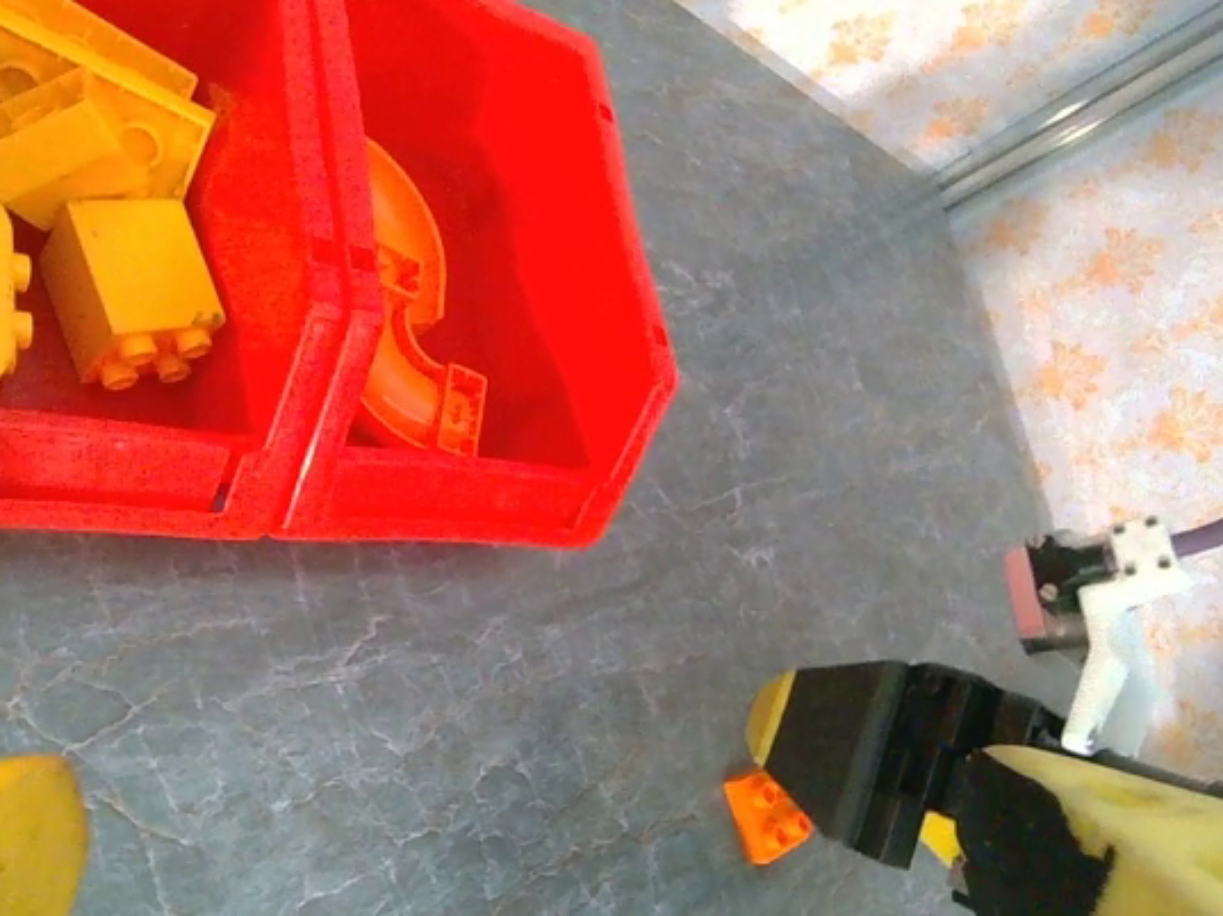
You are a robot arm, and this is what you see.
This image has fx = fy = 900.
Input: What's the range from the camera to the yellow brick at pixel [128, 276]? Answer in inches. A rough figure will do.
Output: 9 inches.
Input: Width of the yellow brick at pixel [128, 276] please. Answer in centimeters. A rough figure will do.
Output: 4 centimeters.
